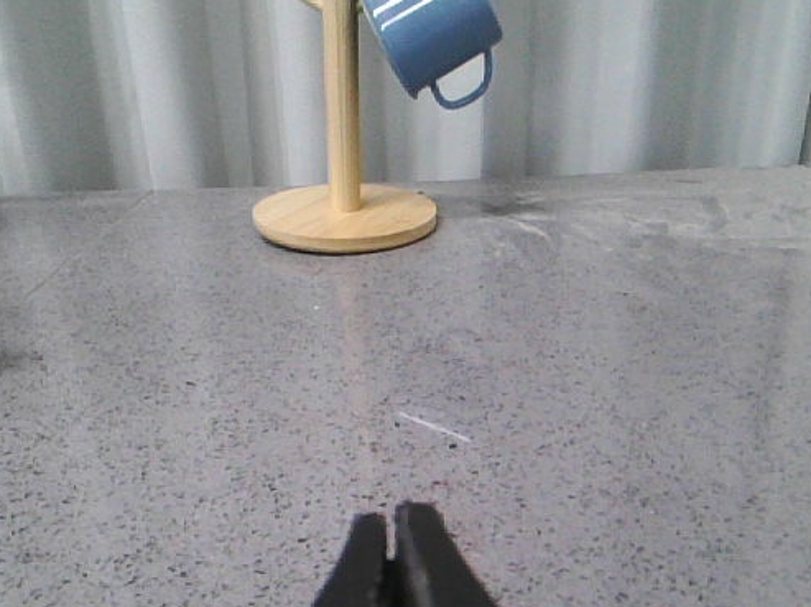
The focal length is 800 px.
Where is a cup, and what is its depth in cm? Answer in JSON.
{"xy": [431, 20], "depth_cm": 46.7}
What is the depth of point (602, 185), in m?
0.652
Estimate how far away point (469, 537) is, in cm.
24.8
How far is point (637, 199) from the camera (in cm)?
60.4
